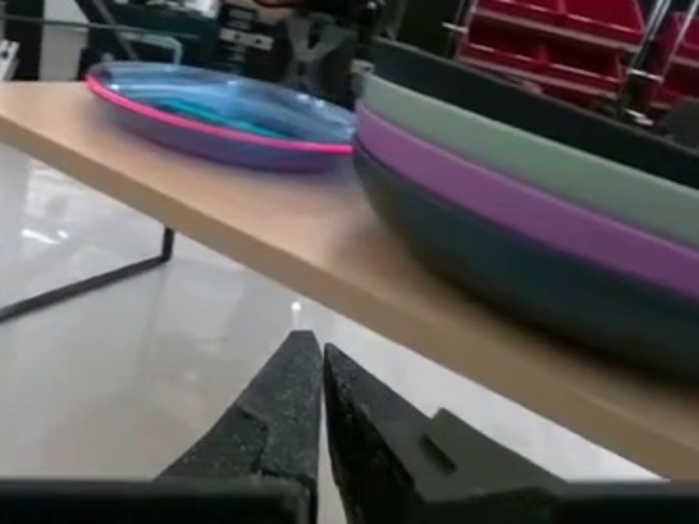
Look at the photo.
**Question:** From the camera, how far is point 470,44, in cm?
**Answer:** Approximately 382.1cm.

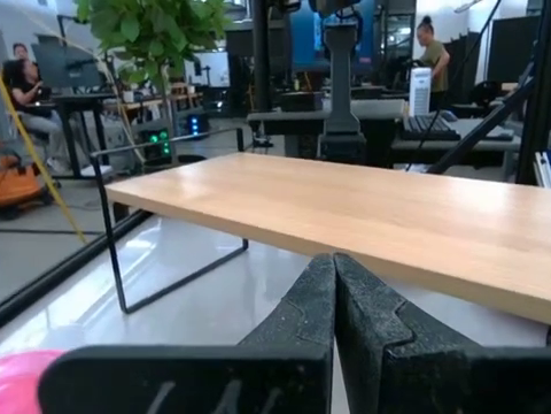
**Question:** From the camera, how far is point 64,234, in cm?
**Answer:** Approximately 290.7cm.

